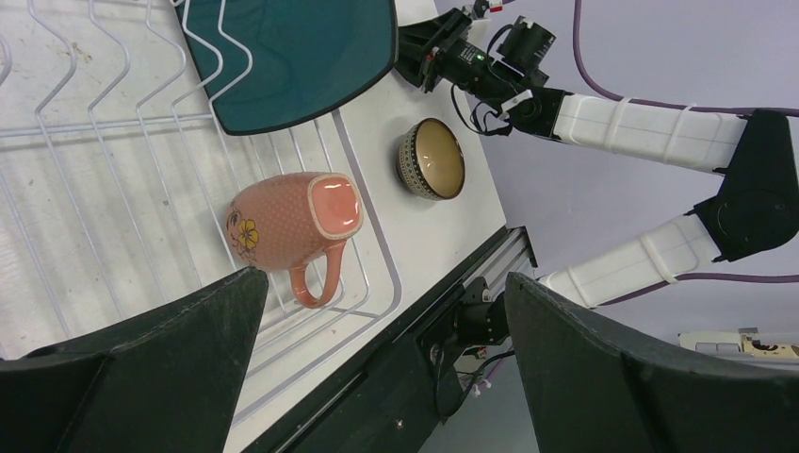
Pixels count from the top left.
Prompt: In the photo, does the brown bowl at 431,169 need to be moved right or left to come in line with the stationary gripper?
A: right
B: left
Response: B

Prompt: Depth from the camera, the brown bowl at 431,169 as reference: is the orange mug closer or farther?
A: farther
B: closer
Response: B

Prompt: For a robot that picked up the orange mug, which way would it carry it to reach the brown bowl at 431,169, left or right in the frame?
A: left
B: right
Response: B

